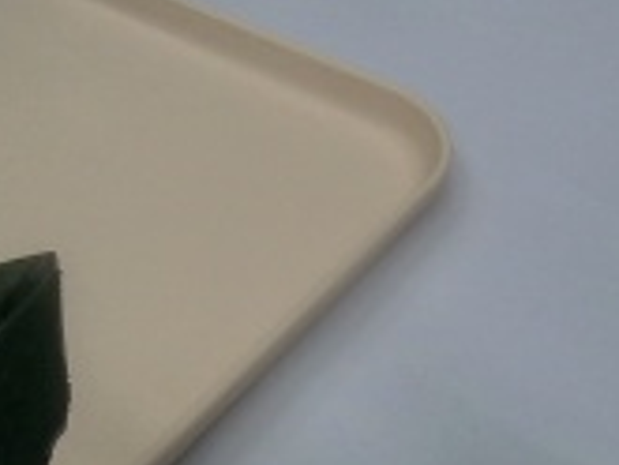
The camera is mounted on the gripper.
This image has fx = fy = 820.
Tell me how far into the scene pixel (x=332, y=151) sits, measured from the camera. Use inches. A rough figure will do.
10 inches.

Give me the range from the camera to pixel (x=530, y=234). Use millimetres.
231 millimetres.

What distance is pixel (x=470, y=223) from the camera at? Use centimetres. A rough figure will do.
23 centimetres.

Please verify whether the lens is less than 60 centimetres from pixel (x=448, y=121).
Yes.

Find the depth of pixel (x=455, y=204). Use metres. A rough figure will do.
0.24 metres.

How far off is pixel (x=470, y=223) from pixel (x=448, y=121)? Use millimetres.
50 millimetres.

